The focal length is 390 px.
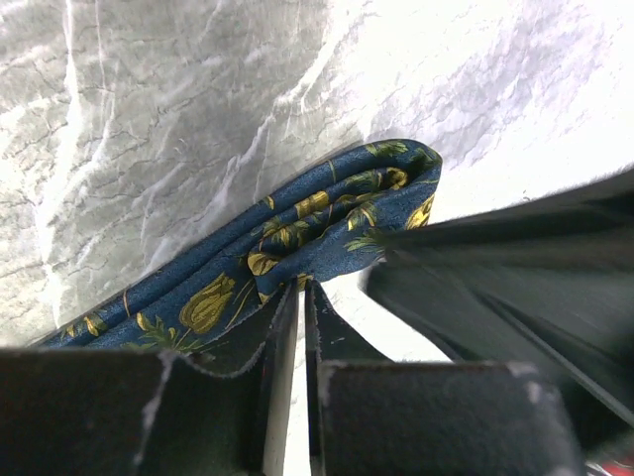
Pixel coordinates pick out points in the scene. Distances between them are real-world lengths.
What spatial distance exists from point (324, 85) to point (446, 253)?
0.225 ft

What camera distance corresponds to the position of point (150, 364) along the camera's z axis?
0.034 meters

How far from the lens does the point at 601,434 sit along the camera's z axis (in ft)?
0.320

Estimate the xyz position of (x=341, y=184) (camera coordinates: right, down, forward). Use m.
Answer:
(0.009, -0.020, 0.143)

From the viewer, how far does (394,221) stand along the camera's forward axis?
142 mm

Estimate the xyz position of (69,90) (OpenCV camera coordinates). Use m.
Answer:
(-0.058, -0.035, 0.090)

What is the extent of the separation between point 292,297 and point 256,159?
48 mm

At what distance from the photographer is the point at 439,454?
0.029 m

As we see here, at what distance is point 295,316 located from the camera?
0.466 ft

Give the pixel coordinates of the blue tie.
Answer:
(298, 228)

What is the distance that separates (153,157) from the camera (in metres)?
0.108

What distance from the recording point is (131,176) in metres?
0.107

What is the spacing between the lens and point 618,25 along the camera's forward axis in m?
0.234

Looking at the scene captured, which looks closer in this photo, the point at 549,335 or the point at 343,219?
the point at 549,335

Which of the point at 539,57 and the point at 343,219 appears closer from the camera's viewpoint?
the point at 343,219

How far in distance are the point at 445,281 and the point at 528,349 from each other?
0.028 meters

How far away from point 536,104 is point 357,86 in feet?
0.448
